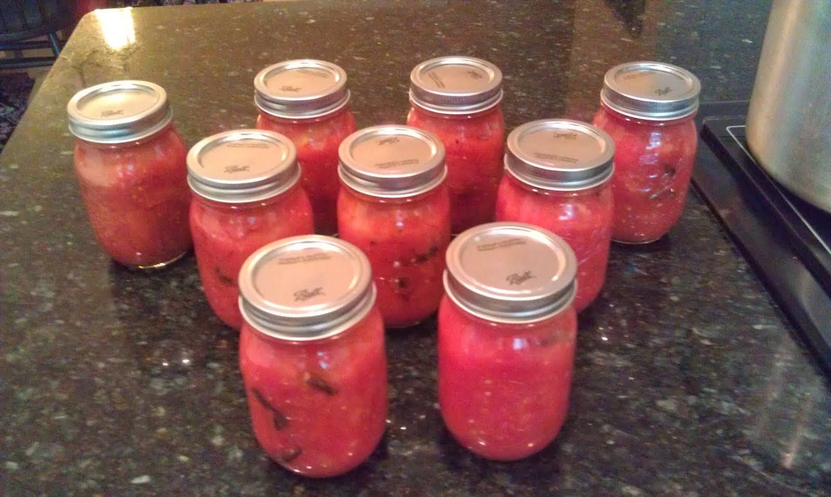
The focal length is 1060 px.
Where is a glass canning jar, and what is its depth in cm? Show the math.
Location: (312, 355)
Edges: (299, 237), (326, 476)
Span in the image = √((326 − 299)² + (476 − 237)²) = 241 px
Real span ≈ 13.2 cm
Depth = focal length × real span / span in the image = 1060 × 13.2 / 241 = 58.1 cm
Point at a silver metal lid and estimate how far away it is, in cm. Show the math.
Location: (306, 287)
Edges: (239, 294), (371, 281)
Span in the image = √((371 − 239)² + (294 − 281)²) = 133 px
Real span ≈ 7.2 cm
Depth = focal length × real span / span in the image = 1060 × 7.2 / 133 = 57.4 cm
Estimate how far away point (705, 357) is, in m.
0.675
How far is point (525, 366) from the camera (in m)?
0.579
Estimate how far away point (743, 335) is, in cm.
69.1
